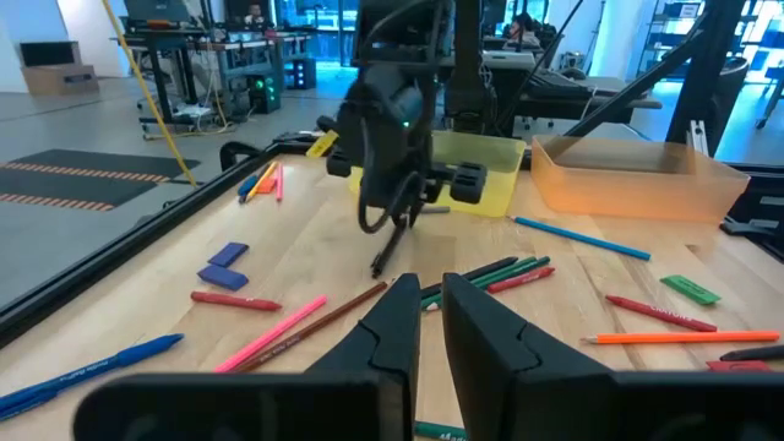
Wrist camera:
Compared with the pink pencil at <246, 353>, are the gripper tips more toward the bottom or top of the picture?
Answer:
top
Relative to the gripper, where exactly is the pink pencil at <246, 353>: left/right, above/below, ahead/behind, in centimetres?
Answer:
left 12.5, down 14.1, forward 15.5
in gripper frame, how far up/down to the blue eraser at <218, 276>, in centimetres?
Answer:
down 12.8
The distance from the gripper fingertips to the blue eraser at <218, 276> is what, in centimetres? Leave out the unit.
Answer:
34.3
